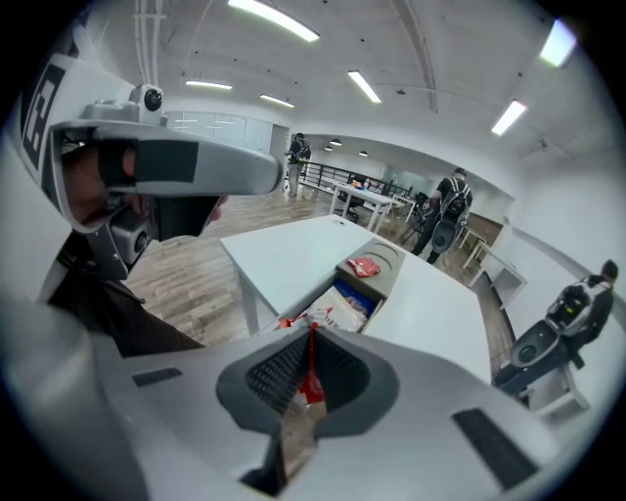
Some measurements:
[request] How far away from the viewer does pixel [390, 150] sit? (Unit: millimetres)
[reply] 4066
[request] What is the direct line distance between pixel [413, 334] and pixel [265, 278]? (Unit: millimetres)
[reply] 339
[request] Need the farther of pixel [413, 334] and pixel [199, 176] from the camera.
[reply] pixel [413, 334]
[request] Compute the depth difference, pixel [262, 146] minus pixel [256, 210]. (Unit: millimetres)
[reply] 2017
[request] distance between pixel [390, 150] and pixel [256, 210]? (Unit: millimetres)
[reply] 4780
[request] Estimate the distance between the camera and pixel [265, 278]. (Unit: millimetres)
[reply] 308
[request] distance camera pixel [301, 250]
(Unit: millimetres)
[reply] 428
